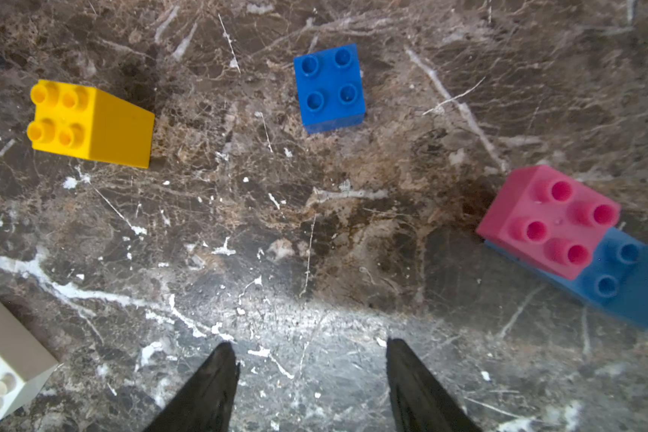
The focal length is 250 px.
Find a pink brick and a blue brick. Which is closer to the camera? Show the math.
Pink brick: pixel (547, 218), depth ≈ 9.9 cm
Blue brick: pixel (331, 98), depth ≈ 12.4 cm
Comparison: 9.9 < 12.4
Closer to the camera: pink brick
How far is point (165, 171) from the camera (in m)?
0.16
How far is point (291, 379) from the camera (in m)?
0.15
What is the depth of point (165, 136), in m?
0.16
